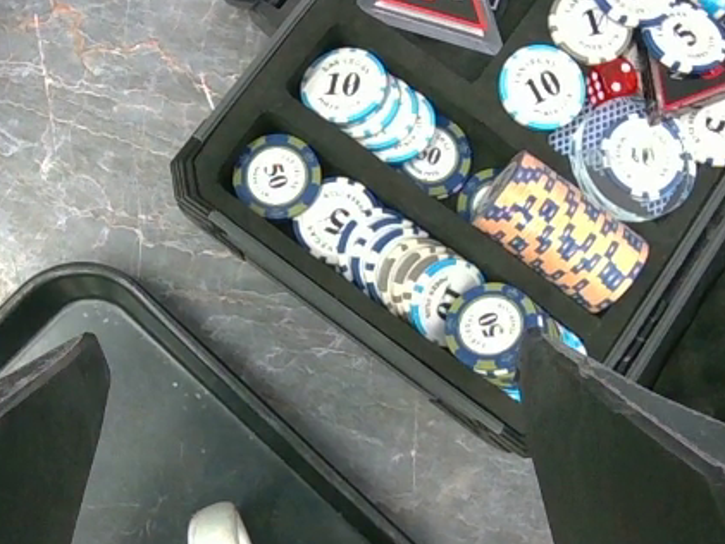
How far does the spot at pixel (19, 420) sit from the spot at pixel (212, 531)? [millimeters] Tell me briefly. About 174 millimetres.
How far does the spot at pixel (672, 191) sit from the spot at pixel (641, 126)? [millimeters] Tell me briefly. About 33 millimetres.
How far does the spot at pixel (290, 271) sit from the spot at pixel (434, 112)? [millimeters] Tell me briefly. About 103 millimetres.
